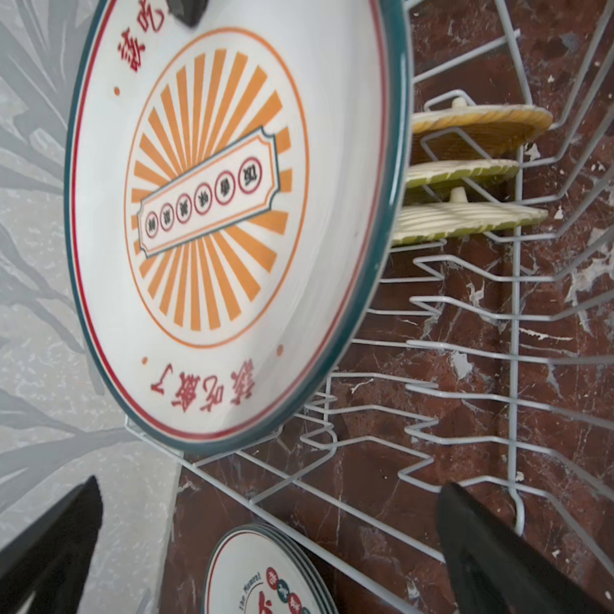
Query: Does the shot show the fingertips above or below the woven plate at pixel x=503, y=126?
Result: below
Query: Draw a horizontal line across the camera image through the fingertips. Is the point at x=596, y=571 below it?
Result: yes
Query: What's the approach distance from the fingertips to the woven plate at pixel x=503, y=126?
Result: 14 cm
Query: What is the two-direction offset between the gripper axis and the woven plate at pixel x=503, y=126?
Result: right: 12 cm and up: 8 cm
